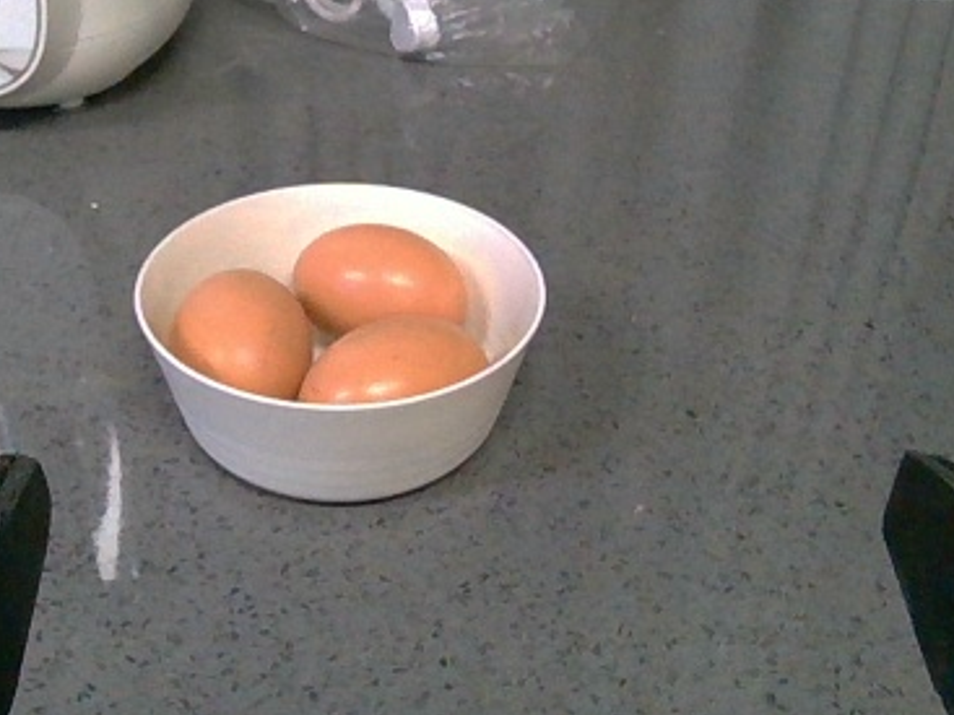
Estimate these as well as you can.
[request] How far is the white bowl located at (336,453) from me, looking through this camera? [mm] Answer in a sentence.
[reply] The distance between the camera and the white bowl comes out to 268 millimeters.
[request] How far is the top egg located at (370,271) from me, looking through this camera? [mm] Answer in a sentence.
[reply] The distance between the camera and the top egg located at (370,271) comes out to 325 millimeters.
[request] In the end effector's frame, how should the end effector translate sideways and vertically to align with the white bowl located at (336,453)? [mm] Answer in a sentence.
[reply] The alignment correction needed for the white bowl located at (336,453) in the gripper frame is 15 millimeters to the left and 110 millimeters down.
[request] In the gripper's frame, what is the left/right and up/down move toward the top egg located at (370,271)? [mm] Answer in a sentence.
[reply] To line the gripper up with the top egg located at (370,271) in its own frame, it should move 6 millimeters to the left and 98 millimeters down.
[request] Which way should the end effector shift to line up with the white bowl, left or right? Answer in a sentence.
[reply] With respect to the fingers, the white bowl is located on the left.
